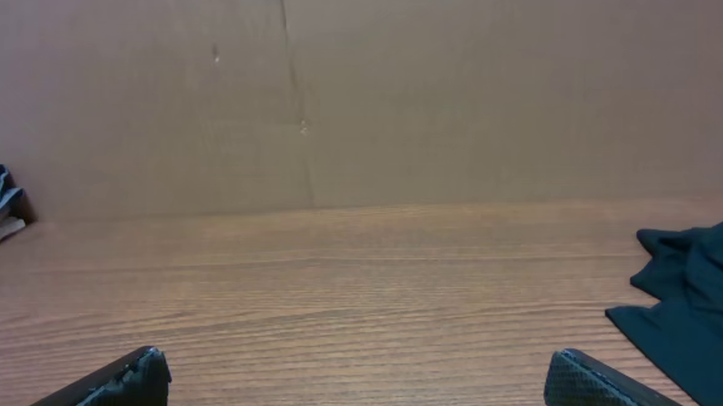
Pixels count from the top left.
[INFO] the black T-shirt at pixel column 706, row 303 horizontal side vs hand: right
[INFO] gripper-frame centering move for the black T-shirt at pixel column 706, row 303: right by 30.3 centimeters / down by 14.1 centimeters
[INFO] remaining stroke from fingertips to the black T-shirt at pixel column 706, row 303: 22.0 centimeters
